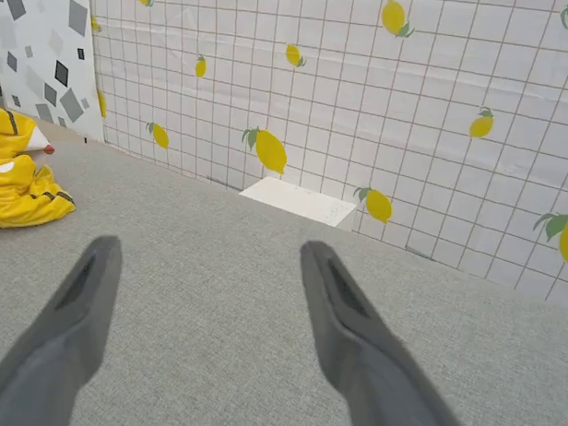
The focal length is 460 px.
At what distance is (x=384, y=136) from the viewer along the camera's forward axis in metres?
0.89

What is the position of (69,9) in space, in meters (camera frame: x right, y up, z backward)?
(-0.567, 0.548, -1.128)

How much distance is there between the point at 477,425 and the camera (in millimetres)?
263

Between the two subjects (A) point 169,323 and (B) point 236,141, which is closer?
(A) point 169,323

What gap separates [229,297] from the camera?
0.33 m

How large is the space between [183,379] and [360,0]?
74.4 centimetres

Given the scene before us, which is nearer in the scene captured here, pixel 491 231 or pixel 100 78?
pixel 491 231

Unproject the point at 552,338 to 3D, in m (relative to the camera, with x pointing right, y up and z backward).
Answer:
(0.181, -0.086, -0.347)

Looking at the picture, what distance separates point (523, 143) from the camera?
79.0 cm

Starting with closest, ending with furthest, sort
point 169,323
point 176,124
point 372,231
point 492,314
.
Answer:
point 169,323, point 492,314, point 372,231, point 176,124

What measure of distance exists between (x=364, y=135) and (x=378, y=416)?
0.86 metres

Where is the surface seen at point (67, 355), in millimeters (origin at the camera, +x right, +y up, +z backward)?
(-38, -26, -75)

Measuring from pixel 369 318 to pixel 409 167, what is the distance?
835mm

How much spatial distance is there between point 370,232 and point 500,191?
24.4 centimetres

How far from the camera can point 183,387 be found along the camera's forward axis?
0.830ft

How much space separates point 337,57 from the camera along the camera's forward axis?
2.853 feet

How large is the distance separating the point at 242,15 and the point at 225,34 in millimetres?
57

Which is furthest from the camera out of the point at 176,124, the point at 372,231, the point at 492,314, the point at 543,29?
the point at 176,124

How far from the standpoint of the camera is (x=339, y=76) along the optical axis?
0.88m

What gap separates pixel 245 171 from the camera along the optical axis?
42.18 inches

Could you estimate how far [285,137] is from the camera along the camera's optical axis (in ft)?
3.23

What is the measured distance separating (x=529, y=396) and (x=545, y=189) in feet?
1.95

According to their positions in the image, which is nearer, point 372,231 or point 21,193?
point 21,193
